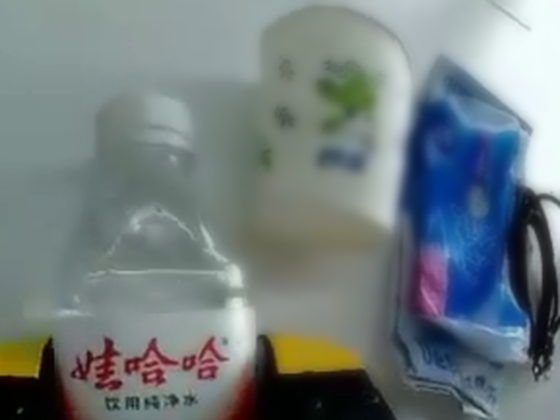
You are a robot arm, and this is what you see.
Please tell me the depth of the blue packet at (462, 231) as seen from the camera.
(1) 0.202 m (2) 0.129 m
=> 1
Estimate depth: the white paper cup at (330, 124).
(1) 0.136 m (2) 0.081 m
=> 1
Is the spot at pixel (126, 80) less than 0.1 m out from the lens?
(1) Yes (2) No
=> 2
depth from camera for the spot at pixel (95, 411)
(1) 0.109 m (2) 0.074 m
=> 2
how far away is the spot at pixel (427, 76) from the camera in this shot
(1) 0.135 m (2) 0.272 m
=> 2
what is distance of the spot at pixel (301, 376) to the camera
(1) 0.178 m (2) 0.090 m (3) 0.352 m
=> 2
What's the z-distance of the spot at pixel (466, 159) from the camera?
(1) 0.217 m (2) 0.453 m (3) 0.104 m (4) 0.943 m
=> 1
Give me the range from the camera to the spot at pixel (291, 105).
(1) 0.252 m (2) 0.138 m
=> 2
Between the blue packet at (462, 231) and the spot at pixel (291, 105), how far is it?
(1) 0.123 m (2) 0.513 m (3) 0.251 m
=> 1
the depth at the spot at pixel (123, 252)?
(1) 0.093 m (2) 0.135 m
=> 1
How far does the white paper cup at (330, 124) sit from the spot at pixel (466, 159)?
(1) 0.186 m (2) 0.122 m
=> 2
